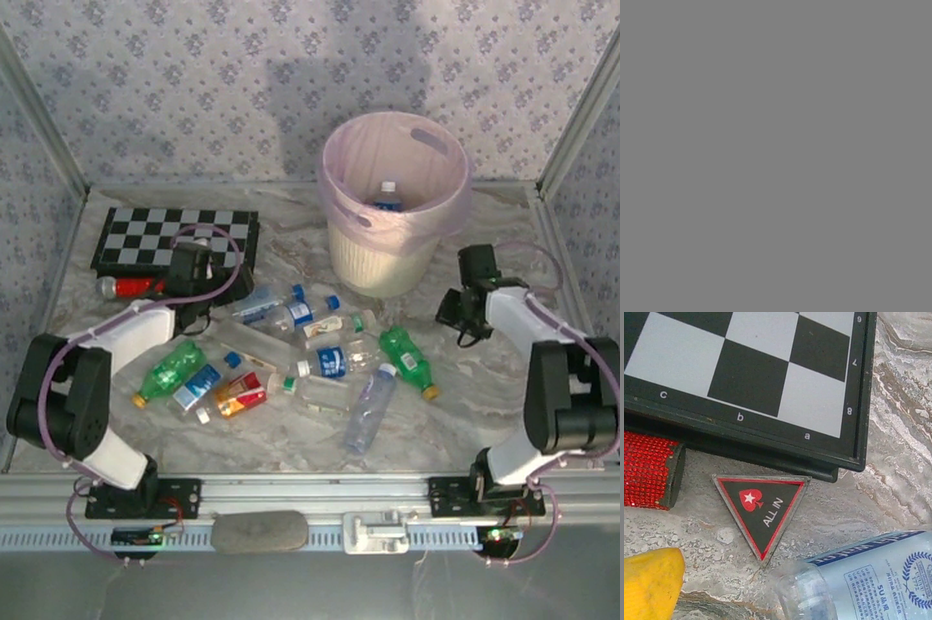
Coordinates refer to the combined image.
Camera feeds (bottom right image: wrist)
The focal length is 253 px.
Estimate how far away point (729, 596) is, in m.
0.15
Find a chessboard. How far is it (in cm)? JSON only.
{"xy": [757, 364], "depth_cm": 15.0}
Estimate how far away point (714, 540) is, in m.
0.16
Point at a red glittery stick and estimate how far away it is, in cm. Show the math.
Pixel: (632, 466)
Opposite edges: (635, 506), (642, 434)
Size in the image = √((642 - 635)² + (506 - 434)²) = 72 px
Real size ≈ 3.6 cm
Distance = focal length × real size / size in the image = 253 × 3.6 / 72 = 12.7 cm
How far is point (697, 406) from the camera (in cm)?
13.1
